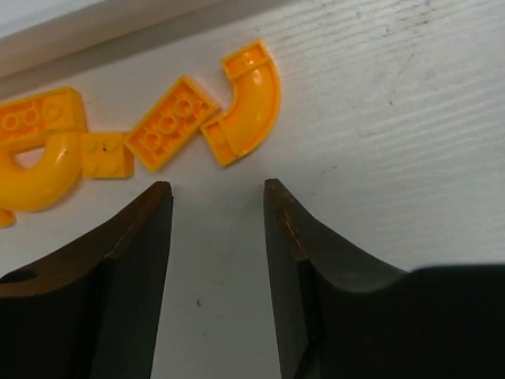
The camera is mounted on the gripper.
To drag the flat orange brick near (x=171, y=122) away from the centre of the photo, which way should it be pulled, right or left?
Left.
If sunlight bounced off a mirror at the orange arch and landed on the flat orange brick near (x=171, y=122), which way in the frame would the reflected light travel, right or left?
Right.
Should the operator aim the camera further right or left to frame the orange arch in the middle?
Left.
